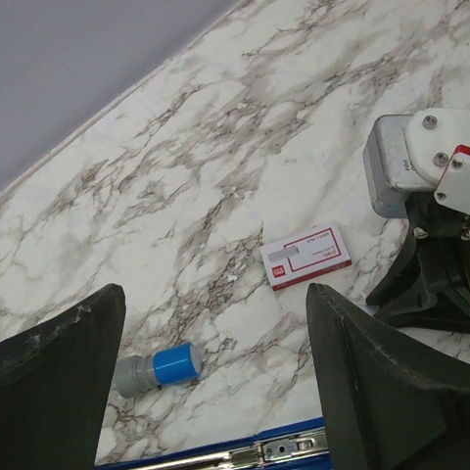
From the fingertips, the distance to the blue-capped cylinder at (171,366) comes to 20.1 centimetres.
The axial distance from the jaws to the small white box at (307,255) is 13.5 centimetres.
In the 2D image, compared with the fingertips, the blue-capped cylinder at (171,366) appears lower.
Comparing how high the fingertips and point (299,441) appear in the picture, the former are higher.
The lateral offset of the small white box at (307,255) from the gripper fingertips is 6.6 centimetres to the right.
